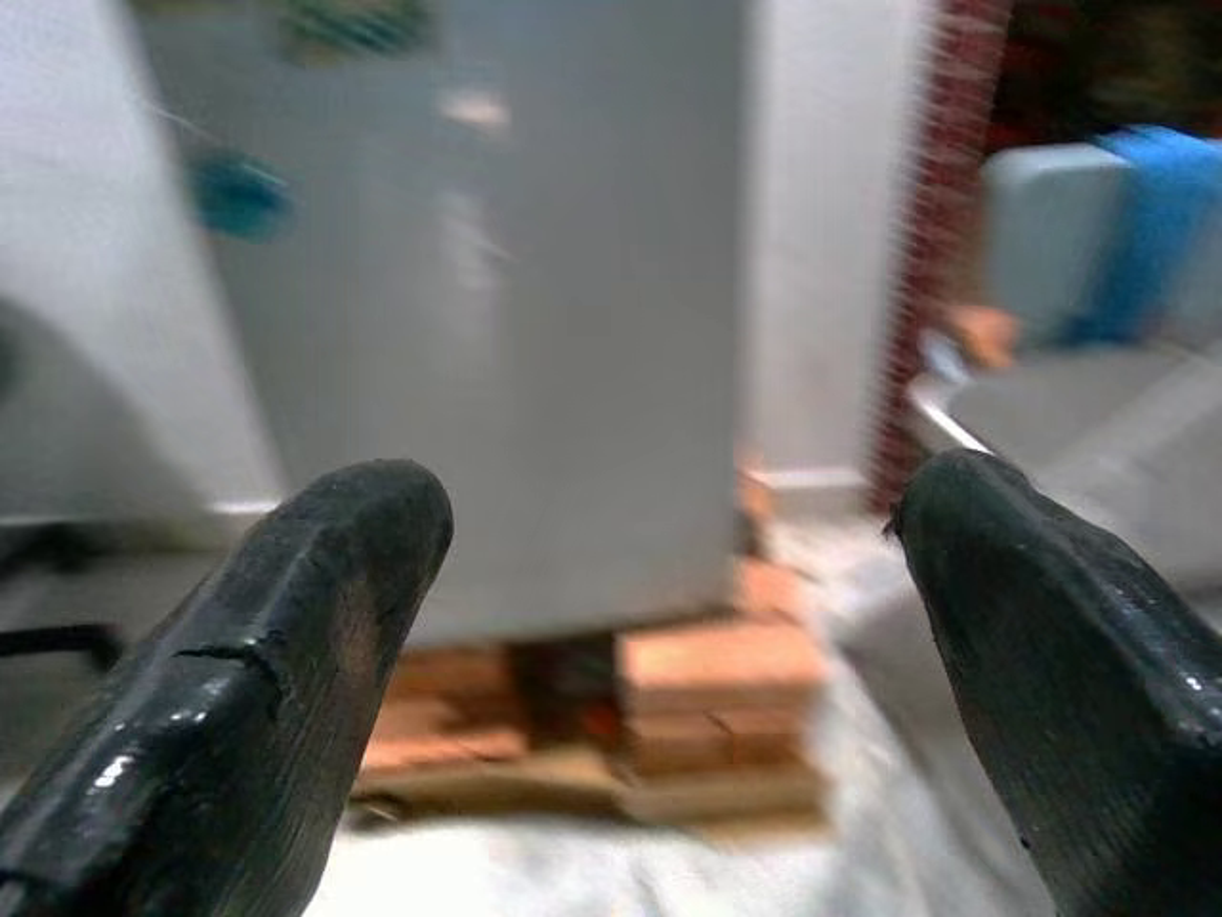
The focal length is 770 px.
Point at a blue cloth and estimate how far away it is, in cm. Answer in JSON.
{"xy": [1173, 191], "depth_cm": 81.6}
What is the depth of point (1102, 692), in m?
0.064
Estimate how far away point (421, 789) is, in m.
0.868
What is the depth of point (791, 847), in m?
0.832
